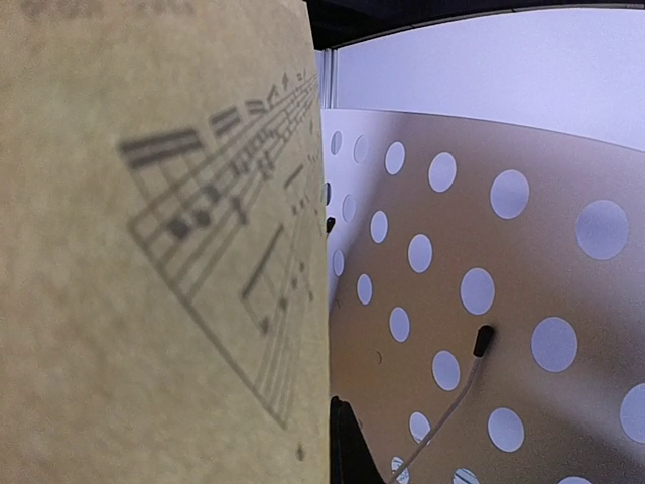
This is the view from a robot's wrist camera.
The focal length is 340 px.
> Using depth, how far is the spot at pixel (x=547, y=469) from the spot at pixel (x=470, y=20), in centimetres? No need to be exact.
Around 63 cm
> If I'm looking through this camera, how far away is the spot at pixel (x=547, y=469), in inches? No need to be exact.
Around 4 in
